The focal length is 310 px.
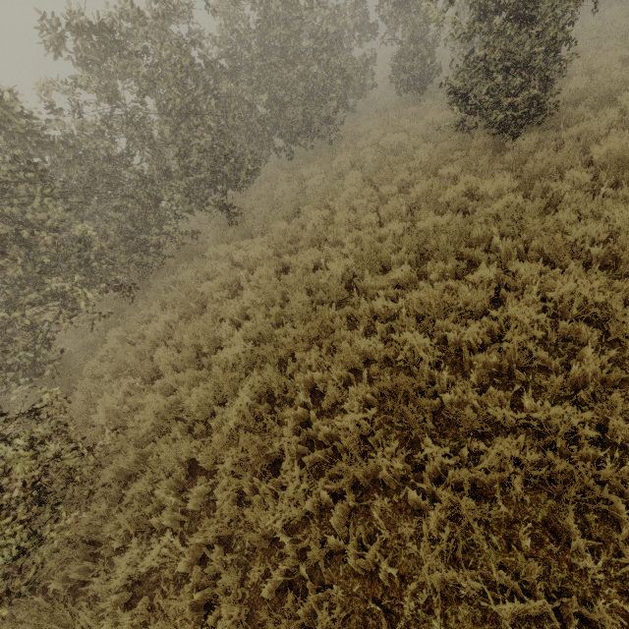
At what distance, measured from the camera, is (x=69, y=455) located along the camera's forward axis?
4.23 m

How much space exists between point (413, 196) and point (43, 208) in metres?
7.74

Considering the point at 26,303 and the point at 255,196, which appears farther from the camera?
the point at 255,196

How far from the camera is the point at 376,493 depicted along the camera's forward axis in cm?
368

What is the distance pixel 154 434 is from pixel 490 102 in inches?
401

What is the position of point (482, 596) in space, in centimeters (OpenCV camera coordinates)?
(149, 251, 280)

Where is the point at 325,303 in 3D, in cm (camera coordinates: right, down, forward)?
(24, -24, 660)

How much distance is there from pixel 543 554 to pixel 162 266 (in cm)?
1075

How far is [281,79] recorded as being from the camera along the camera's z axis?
11.6 m

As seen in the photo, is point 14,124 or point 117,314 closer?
point 14,124

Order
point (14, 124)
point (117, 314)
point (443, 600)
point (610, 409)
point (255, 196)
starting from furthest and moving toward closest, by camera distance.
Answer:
1. point (255, 196)
2. point (117, 314)
3. point (14, 124)
4. point (610, 409)
5. point (443, 600)

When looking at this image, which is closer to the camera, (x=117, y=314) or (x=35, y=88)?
(x=35, y=88)

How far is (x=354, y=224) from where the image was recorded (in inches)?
321

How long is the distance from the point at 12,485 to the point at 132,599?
6.53 feet

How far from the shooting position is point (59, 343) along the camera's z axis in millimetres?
9133

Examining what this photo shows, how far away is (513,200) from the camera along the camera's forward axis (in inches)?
233

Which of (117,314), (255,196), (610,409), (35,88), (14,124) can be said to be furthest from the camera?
(255,196)

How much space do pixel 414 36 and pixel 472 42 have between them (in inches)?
132

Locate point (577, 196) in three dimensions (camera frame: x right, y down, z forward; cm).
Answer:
(473, -213, 566)

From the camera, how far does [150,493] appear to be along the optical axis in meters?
4.54

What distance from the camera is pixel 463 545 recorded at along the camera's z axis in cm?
309

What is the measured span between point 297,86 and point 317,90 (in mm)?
907
